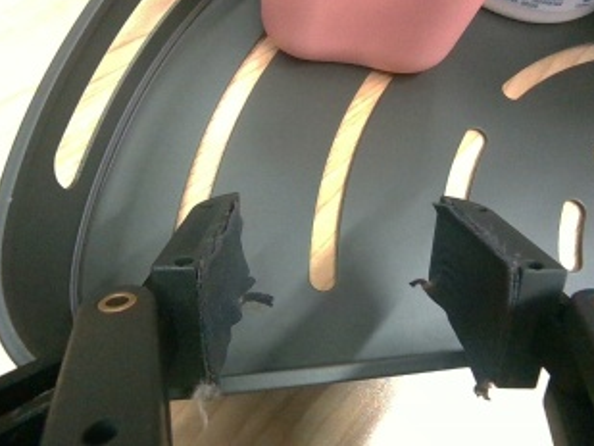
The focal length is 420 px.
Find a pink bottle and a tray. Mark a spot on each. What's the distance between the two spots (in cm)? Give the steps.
Pink bottle: pixel (383, 27), depth ≈ 12.8 cm
Tray: pixel (77, 237), depth ≈ 11.6 cm
Gap in the image plane ≈ 10.8 cm
Depth gap = 12.8 − 11.6 = 1.2 cm
Total distance = √(gap in the image plane² + depth gap²) = √(10.8² + 1.2²) = 10.9 cm
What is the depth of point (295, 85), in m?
0.145
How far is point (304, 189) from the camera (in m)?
0.132
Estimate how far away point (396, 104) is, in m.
0.147
